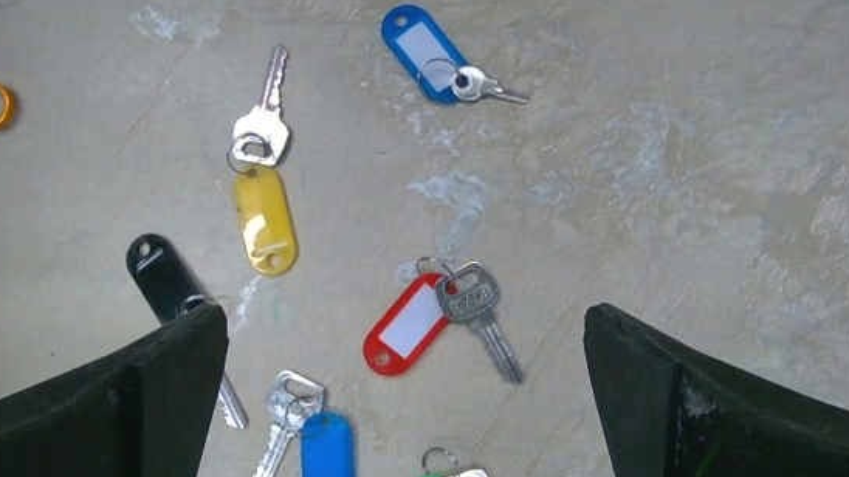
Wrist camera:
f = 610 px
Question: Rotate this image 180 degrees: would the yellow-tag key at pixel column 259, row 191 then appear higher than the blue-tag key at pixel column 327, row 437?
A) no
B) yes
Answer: A)

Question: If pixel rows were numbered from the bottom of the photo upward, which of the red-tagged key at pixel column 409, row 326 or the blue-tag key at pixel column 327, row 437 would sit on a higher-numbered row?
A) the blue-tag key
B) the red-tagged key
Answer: B)

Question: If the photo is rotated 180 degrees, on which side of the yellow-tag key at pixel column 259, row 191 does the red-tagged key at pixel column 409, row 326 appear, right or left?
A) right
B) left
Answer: B)

